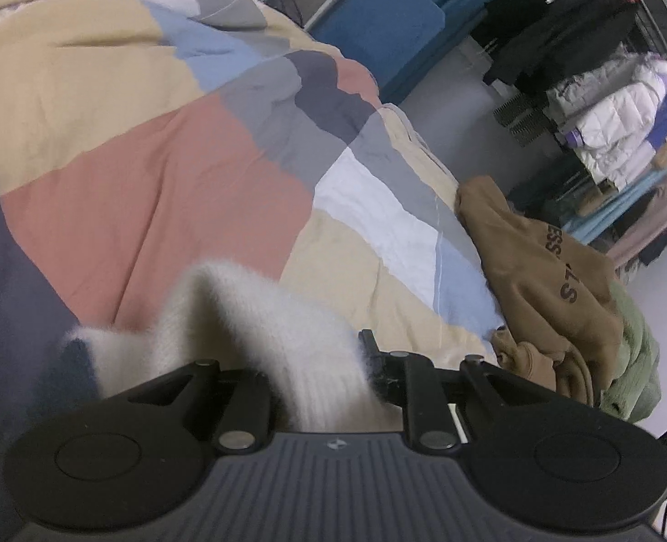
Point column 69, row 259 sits 0.132 m from the camera.
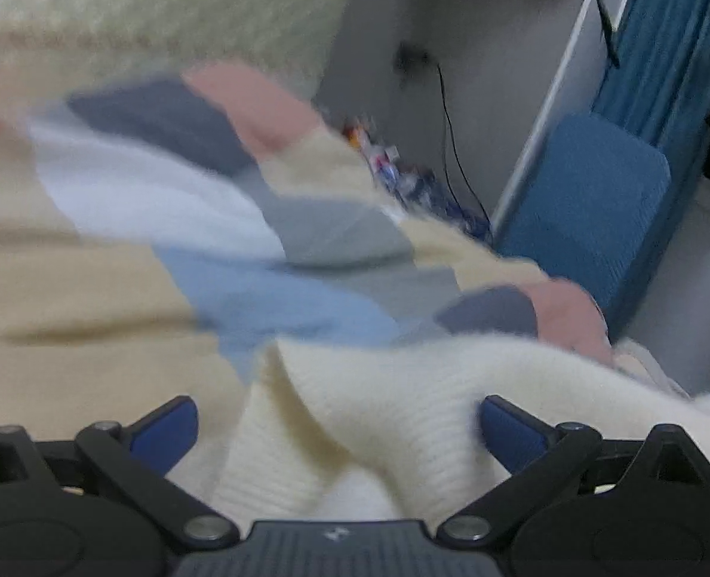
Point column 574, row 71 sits 1.218 m from the camera.
